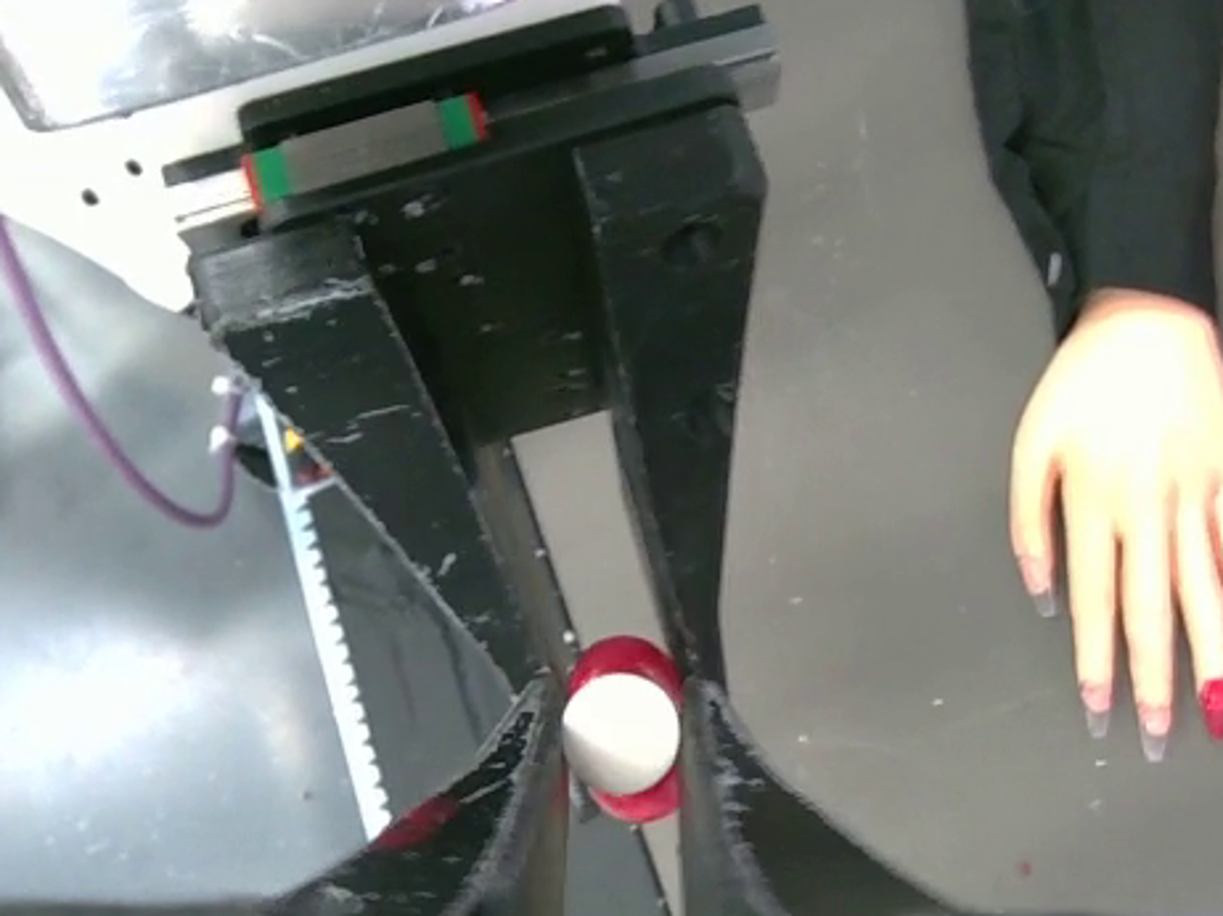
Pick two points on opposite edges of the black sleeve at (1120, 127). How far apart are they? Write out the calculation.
Real size ≈ 9.5 cm
Edges: (980, 127), (1216, 127)
Size in pixels = 1216 − 980 = 236 px
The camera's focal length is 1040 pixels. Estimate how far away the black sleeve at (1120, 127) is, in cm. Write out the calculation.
Distance = focal length × real size ÷ size in pixels = 1040 × 9.5 ÷ 236 = 41.9 cm
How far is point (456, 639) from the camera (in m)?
0.502
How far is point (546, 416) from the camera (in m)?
0.205
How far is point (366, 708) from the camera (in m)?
0.508
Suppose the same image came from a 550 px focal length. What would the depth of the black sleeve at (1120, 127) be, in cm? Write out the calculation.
Distance = focal length × real size ÷ size in pixels = 550 × 9.5 ÷ 236 = 22.1 cm
